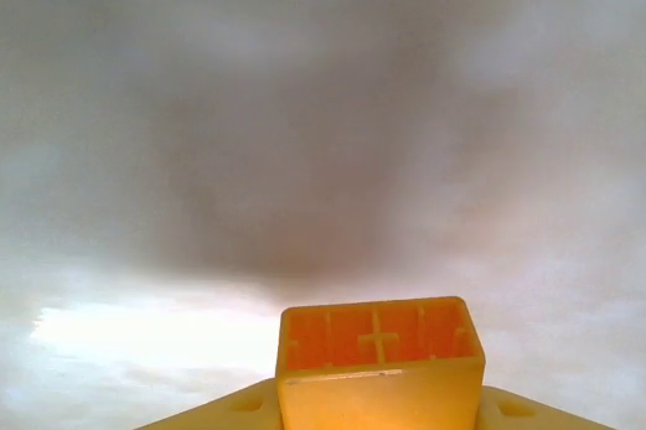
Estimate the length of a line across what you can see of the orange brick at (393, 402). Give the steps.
Actual size ≈ 3.2 cm
Edge pixels: (281, 413), (480, 395)
Size in pixels = √((480 - 281)² + (413 - 395)²) = 200 px
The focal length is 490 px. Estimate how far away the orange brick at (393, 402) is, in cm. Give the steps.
Distance = focal length · actual size / size in pixels = 490 · 3.2 / 200 = 7.8 cm
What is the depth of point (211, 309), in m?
0.106
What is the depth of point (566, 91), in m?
0.110
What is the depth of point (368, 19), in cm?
8.9
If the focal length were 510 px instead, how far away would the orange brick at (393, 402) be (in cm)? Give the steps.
Distance = focal length · actual size / size in pixels = 510 · 3.2 / 200 = 8.2 cm
